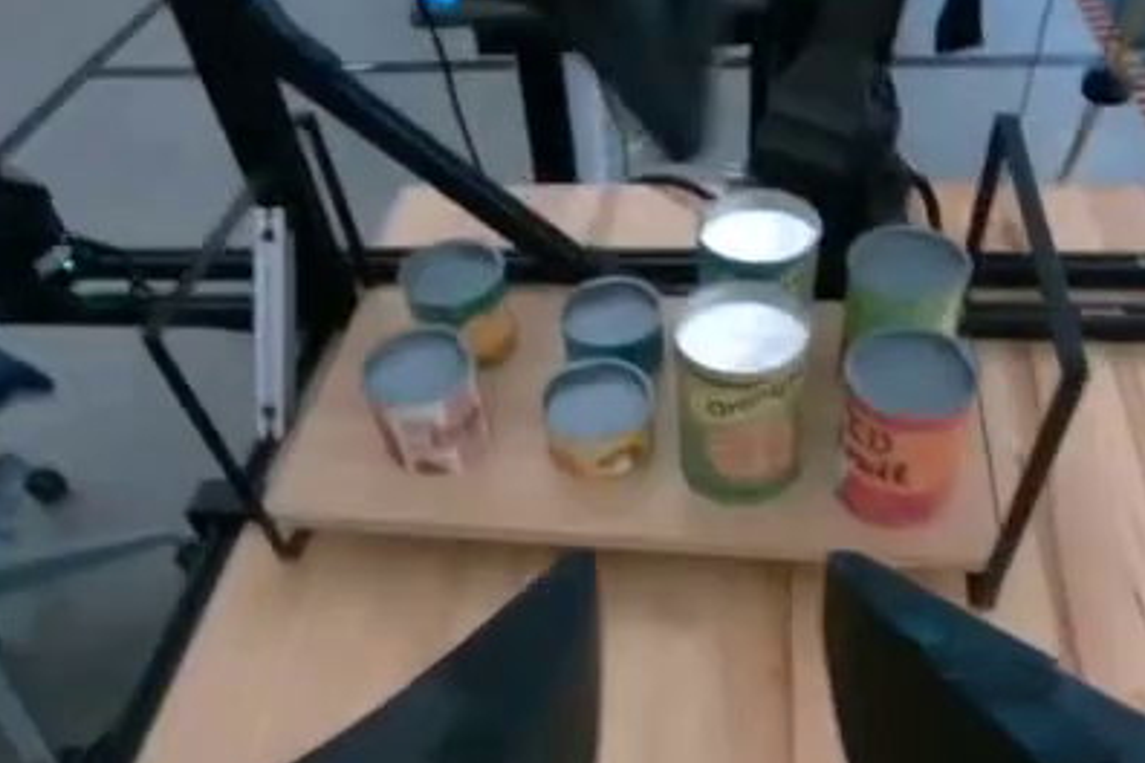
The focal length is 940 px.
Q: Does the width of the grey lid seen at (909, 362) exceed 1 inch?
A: Yes.
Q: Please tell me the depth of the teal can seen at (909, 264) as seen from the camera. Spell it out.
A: Twenty inches.
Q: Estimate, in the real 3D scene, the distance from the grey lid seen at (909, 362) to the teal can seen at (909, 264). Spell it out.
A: Three inches.
